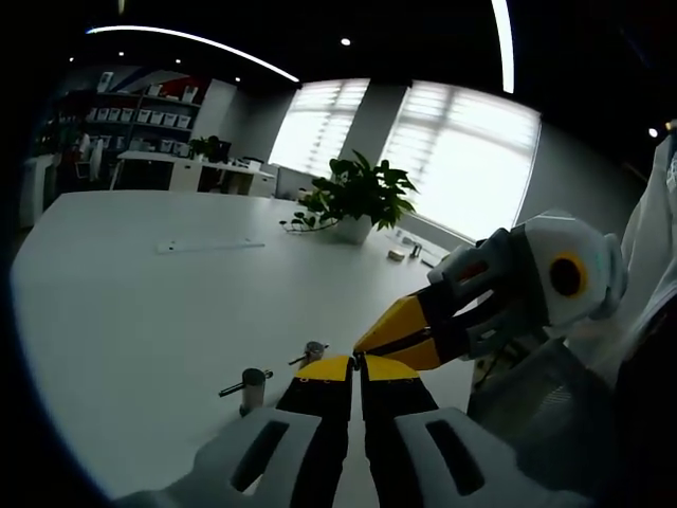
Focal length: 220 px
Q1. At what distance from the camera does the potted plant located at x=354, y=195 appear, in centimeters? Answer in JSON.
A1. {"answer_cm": 81.6}

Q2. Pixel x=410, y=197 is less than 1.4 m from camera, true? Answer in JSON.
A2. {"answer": false}

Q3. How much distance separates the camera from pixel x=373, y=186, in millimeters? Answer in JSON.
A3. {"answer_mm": 829}

